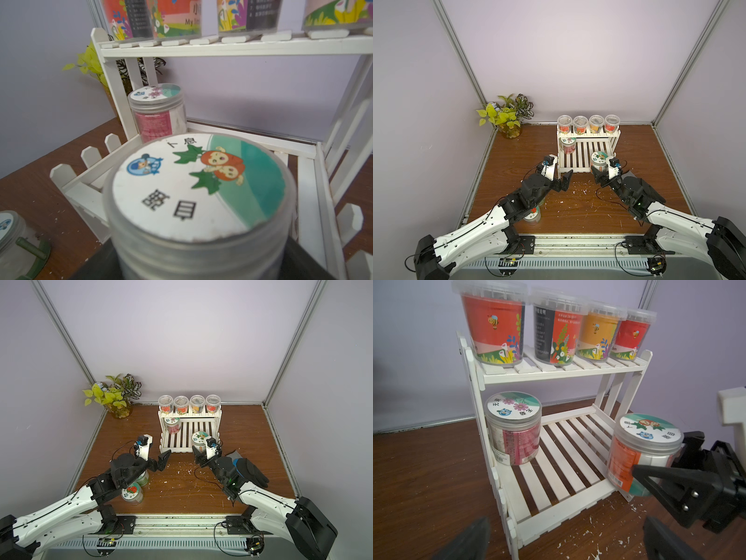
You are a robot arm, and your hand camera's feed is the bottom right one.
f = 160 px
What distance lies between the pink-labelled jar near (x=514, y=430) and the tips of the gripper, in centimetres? 15.0 cm
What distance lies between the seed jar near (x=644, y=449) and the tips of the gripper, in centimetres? 14.4 cm
